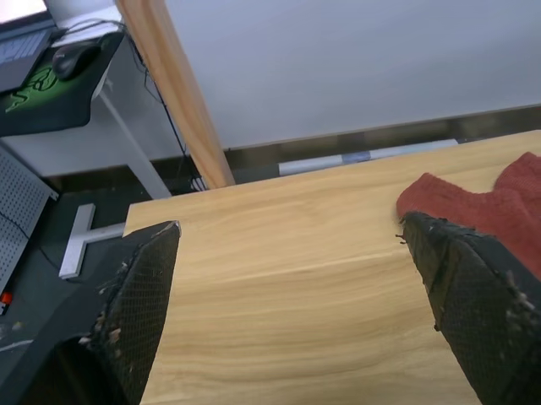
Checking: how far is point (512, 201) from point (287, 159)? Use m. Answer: ~0.983 m
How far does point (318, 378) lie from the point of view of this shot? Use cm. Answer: ~23.8 cm
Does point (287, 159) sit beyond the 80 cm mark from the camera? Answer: yes
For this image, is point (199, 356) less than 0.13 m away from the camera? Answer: no
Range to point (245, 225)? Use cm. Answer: ~33.4 cm
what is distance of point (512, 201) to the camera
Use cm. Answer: ~28.3 cm
